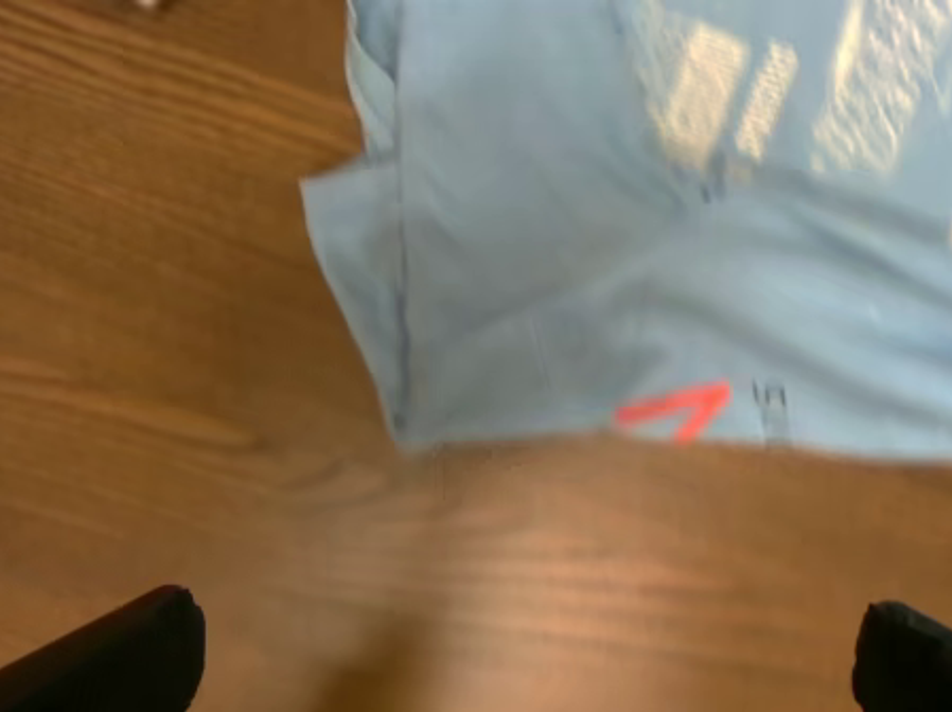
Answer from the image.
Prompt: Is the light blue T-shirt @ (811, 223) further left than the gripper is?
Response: no

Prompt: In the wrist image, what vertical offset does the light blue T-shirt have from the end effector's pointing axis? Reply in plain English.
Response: Move 3 mm up.

